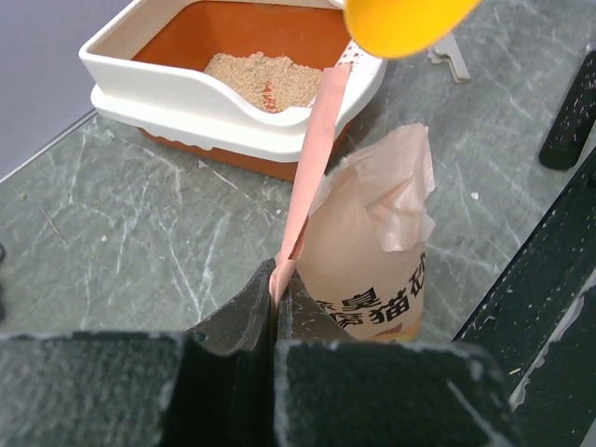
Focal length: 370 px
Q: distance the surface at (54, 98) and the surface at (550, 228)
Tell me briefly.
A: About 0.808 m apart.
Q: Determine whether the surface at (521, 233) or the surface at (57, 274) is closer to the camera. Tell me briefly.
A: The surface at (521, 233).
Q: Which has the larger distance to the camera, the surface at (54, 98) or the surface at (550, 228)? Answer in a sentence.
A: The surface at (54, 98) is further away.
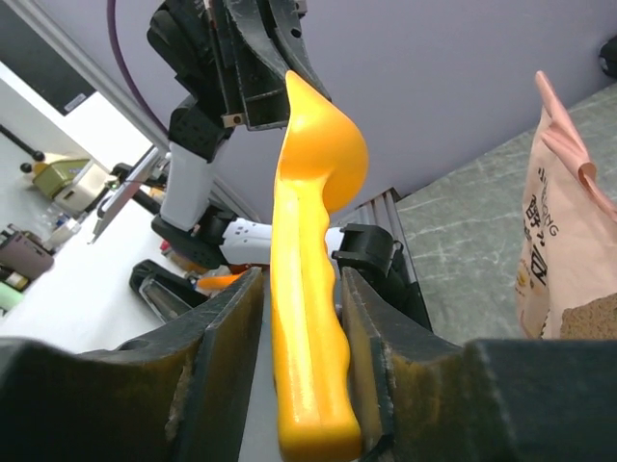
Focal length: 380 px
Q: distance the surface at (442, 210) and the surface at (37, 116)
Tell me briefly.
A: About 3.012 m apart.
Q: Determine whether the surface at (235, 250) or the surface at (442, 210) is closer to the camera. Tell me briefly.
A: The surface at (235, 250).
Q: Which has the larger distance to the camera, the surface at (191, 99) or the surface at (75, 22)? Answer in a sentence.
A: The surface at (75, 22) is further away.
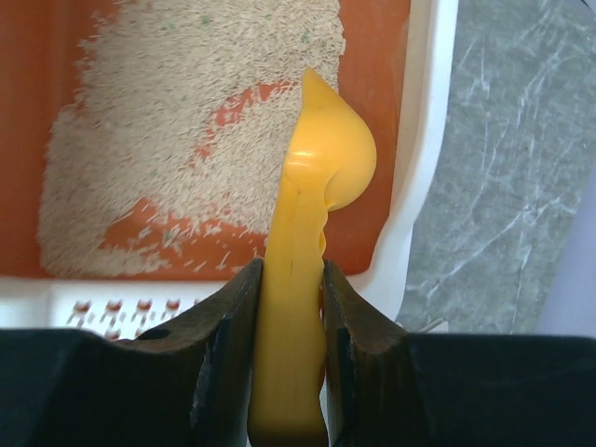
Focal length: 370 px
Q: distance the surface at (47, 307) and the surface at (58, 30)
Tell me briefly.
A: About 0.202 m apart.
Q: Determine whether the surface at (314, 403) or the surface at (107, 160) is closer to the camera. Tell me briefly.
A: The surface at (314, 403).
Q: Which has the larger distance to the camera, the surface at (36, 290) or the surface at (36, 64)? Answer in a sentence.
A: The surface at (36, 64) is further away.
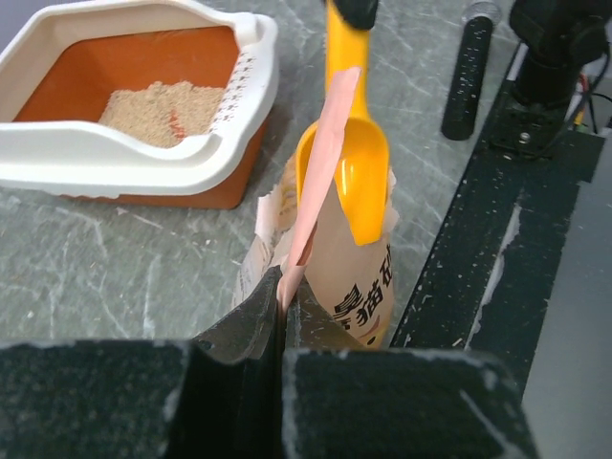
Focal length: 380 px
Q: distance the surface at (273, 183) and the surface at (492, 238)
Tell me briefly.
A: About 0.275 m apart.
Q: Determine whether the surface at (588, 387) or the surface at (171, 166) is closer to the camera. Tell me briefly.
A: The surface at (588, 387).
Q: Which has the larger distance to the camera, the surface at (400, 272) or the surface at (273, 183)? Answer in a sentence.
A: The surface at (273, 183) is further away.
